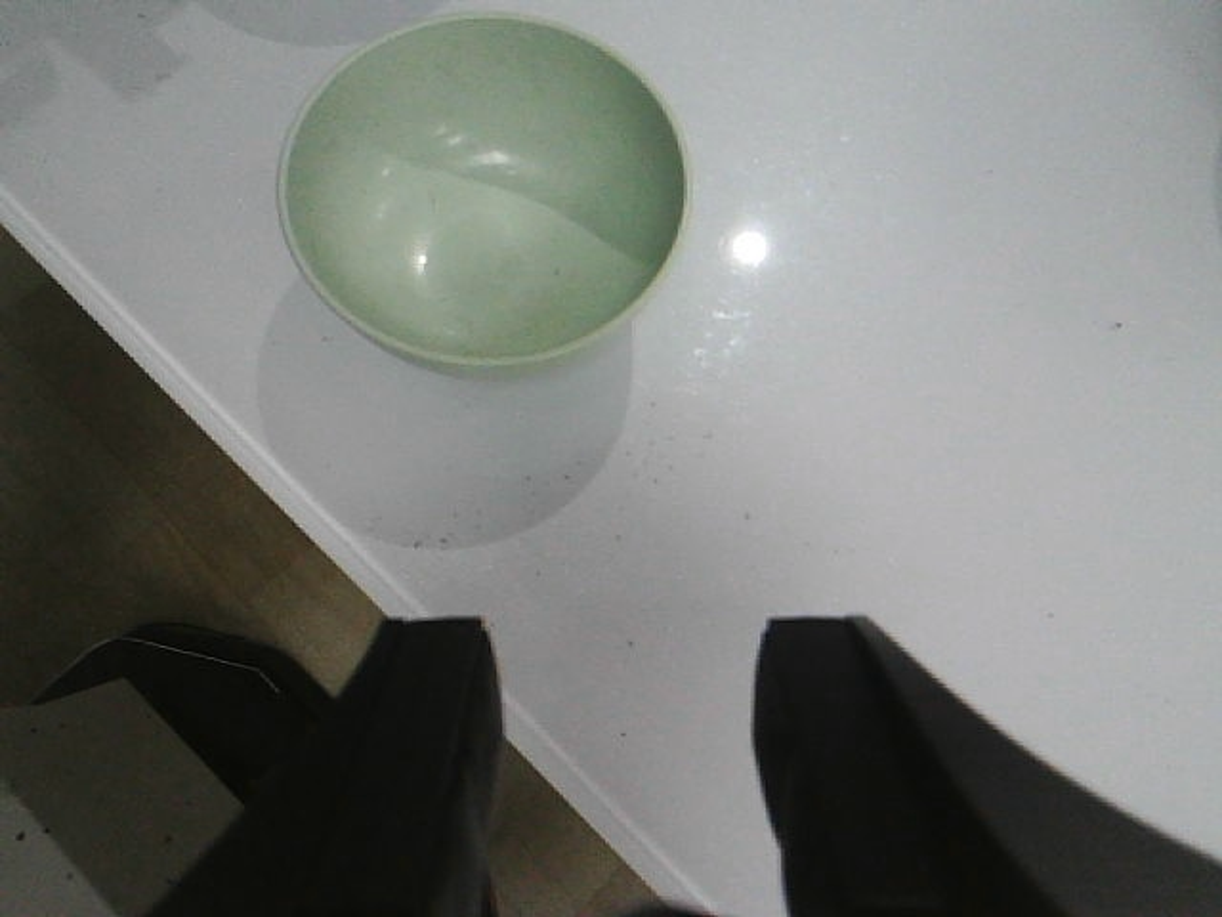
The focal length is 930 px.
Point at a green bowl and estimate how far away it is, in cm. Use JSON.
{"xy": [482, 172], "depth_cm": 34.7}
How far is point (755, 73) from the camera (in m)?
0.394
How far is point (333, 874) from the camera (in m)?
0.070
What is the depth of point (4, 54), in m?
0.386
